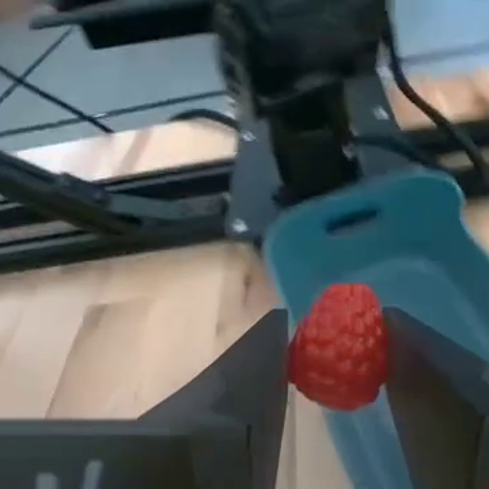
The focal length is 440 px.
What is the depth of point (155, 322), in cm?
27.3
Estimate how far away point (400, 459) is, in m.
0.188
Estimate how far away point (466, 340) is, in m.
0.220
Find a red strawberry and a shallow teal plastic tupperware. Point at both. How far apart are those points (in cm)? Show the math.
Red strawberry: pixel (337, 348), depth: about 9.7 cm
Shallow teal plastic tupperware: pixel (376, 235), depth: about 24.2 cm
Gap in the image plane: about 4.6 cm
Depth gap = 24.2 - 9.7 = 14.5 cm
Total distance = sqrt(gap in the image plane^2 + depth gap^2) = sqrt(4.6^2 + 14.5^2) = 15.2 cm
